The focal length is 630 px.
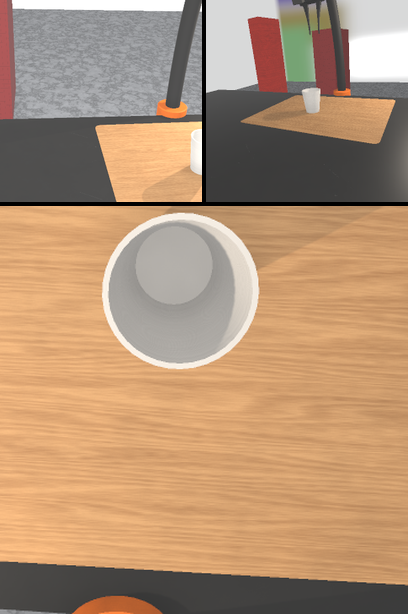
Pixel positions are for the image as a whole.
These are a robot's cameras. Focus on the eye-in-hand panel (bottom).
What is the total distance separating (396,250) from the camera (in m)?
0.395

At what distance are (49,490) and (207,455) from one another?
4.53 inches

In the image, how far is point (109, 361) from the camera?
0.406m

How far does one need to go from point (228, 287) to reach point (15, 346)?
0.146 metres

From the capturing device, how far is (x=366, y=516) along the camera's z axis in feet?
1.525

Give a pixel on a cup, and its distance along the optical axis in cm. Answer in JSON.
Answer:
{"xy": [180, 290], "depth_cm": 38.8}

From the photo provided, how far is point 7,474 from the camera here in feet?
1.411

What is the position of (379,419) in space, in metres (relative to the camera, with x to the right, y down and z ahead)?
(0.117, 0.006, 0.436)

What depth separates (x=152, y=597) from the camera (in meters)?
0.480

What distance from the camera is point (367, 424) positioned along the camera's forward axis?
1.434 feet

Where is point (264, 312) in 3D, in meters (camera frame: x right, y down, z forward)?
(0.038, -0.062, 0.402)

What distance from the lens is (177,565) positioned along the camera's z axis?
0.469 metres

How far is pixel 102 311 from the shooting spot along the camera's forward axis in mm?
393
